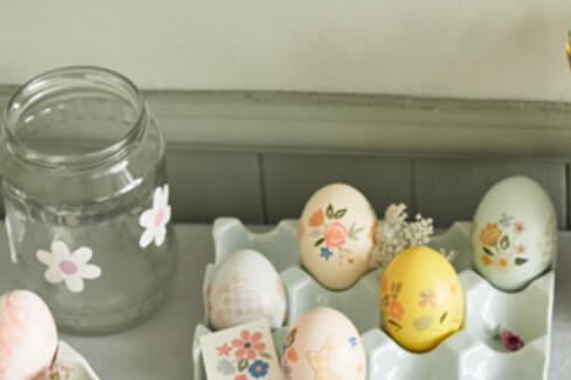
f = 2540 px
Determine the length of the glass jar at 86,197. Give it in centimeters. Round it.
My estimate is 14 cm.
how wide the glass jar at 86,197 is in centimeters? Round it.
9 cm wide.
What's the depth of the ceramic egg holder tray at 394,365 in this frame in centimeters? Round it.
133 cm from the camera.
